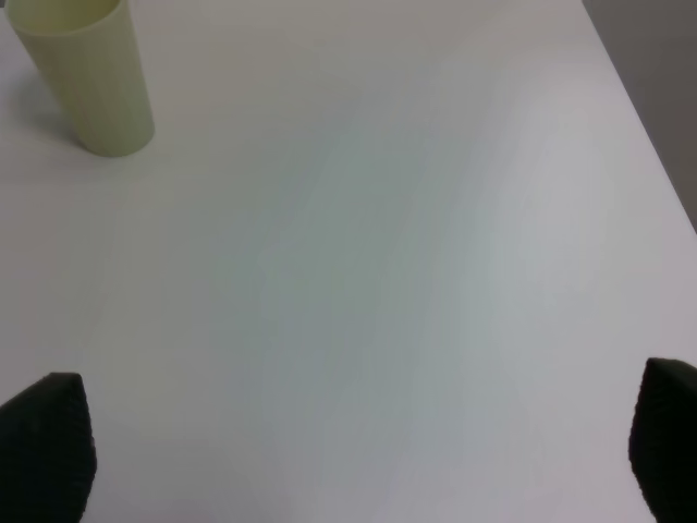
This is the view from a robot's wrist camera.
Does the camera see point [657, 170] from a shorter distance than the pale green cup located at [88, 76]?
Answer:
no
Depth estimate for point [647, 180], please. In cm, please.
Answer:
44.7 centimetres
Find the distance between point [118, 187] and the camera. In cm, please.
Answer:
41.1 centimetres
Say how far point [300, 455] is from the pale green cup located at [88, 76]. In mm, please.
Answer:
227 millimetres
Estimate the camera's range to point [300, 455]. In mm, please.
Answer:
316 millimetres
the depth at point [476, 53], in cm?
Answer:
52.0 centimetres
